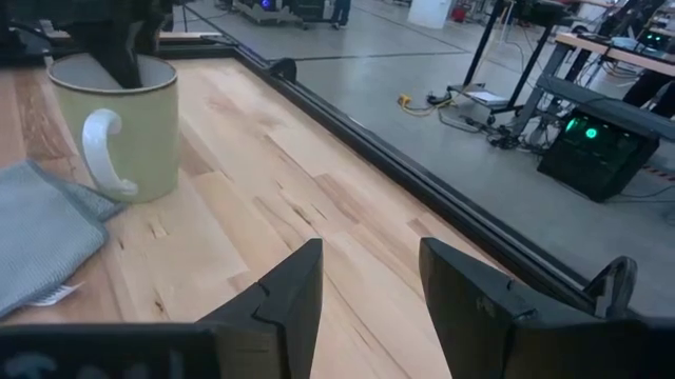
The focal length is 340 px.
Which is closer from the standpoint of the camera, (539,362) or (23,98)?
(539,362)

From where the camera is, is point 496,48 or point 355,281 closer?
point 355,281

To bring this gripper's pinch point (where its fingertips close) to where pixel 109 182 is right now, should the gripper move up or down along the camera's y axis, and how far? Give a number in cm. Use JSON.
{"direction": "up", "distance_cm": 2.5}

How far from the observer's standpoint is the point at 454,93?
3.350 meters

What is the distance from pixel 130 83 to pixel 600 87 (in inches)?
131.84

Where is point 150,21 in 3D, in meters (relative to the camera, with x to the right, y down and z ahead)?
(-0.186, -0.168, 0.335)

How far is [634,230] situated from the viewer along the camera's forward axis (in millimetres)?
2068

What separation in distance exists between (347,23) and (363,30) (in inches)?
13.57

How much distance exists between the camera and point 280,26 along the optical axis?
14.846ft

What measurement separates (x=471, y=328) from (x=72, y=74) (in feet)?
1.152

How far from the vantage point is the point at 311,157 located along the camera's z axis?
0.464 meters

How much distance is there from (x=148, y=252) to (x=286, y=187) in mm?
159

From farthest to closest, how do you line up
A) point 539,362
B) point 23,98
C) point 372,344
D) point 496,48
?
point 496,48 → point 23,98 → point 372,344 → point 539,362

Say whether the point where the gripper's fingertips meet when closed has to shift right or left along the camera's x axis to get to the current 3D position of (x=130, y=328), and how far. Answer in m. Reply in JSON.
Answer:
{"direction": "left", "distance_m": 0.032}

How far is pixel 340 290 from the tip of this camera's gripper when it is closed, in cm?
20.2

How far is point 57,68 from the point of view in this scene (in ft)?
0.899

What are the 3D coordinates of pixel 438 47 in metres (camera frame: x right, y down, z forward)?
(1.431, -2.061, 4.898)

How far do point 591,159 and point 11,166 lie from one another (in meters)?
2.777

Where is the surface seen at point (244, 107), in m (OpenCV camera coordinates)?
(-0.151, -0.133, 0.546)

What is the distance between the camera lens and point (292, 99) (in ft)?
1.951

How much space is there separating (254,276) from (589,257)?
204.1 centimetres

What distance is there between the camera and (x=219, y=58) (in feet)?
2.310

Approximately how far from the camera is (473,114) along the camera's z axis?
3.148 m

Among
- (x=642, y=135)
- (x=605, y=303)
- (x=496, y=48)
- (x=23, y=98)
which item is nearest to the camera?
(x=605, y=303)

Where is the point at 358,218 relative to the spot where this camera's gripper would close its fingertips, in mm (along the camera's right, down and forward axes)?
(11, 12, 271)

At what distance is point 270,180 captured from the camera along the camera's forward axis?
406mm

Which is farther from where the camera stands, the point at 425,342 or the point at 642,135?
the point at 642,135
